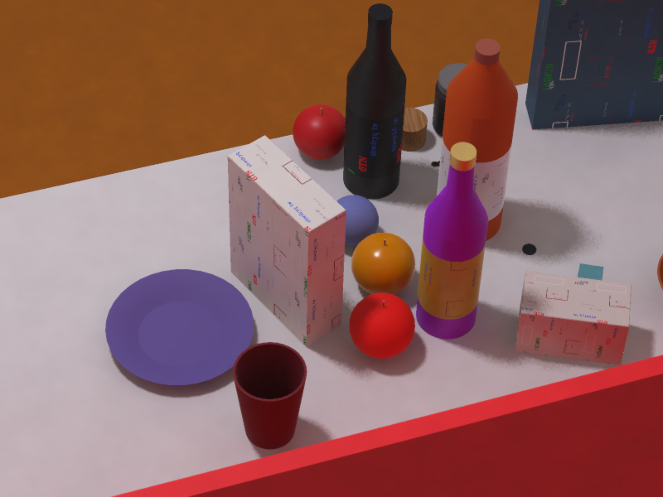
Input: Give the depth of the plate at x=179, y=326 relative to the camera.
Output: 237cm
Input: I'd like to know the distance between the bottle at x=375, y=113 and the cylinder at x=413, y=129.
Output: 17cm
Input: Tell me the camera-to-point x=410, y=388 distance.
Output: 232cm
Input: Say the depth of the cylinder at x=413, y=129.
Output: 256cm
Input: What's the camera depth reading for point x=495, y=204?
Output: 243cm
